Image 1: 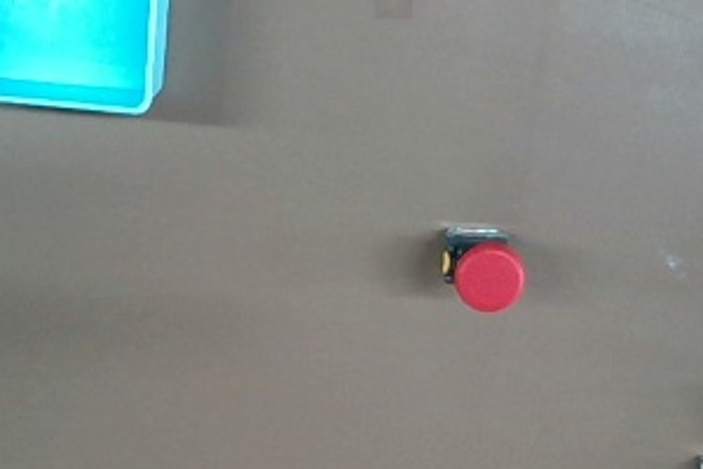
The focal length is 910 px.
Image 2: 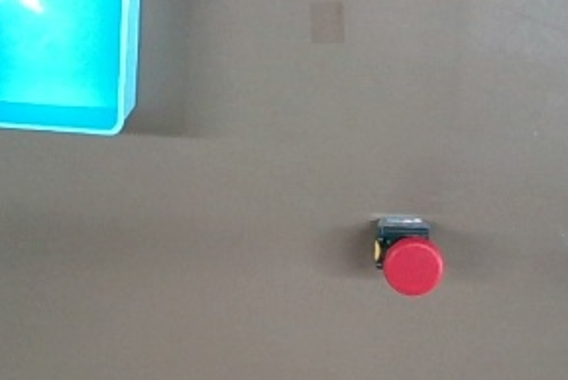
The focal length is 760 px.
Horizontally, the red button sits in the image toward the right.
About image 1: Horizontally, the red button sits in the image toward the right.
